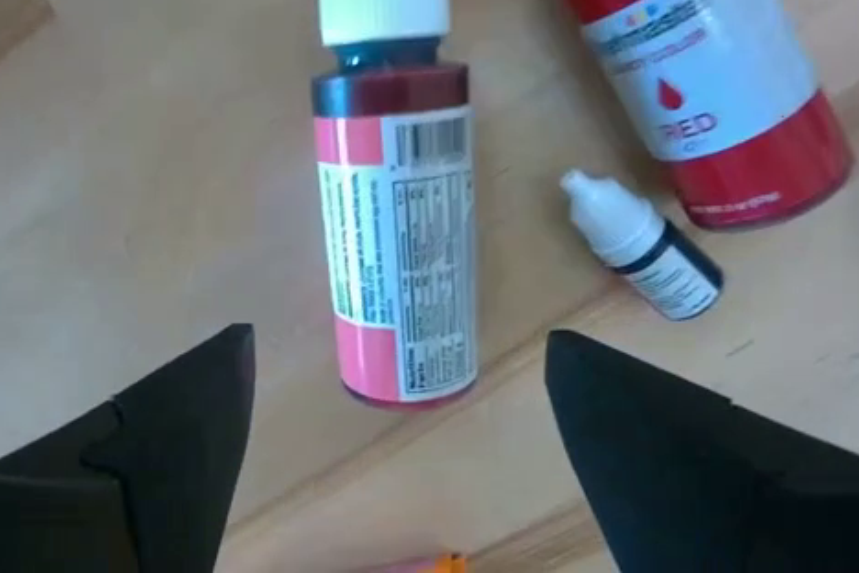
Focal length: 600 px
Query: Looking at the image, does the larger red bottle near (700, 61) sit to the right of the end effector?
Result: yes
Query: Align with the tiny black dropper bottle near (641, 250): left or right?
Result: right
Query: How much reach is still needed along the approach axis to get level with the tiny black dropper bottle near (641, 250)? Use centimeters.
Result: 3.8 cm
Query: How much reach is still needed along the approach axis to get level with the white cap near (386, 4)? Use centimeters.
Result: 2.6 cm
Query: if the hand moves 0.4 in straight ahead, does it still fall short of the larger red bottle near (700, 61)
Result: yes
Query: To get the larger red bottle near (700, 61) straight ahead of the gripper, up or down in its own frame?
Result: up
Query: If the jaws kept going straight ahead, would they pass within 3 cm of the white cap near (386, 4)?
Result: no
